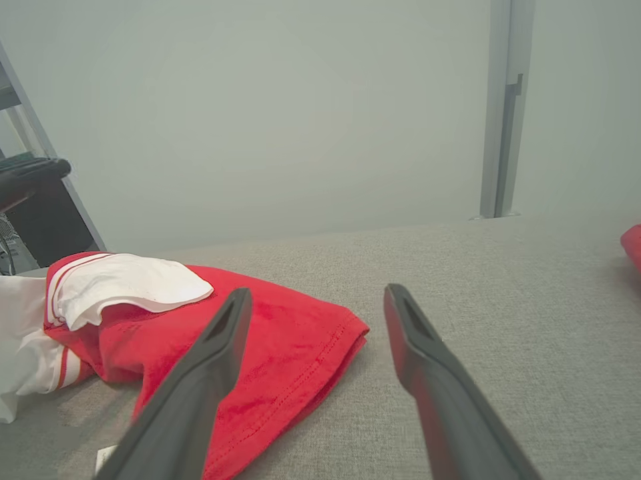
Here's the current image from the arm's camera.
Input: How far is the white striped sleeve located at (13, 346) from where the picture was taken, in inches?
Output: 9.6 inches
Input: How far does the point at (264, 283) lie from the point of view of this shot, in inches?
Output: 11.7 inches
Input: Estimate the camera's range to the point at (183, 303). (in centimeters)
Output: 28.5 centimeters
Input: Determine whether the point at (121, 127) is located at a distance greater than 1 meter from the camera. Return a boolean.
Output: false
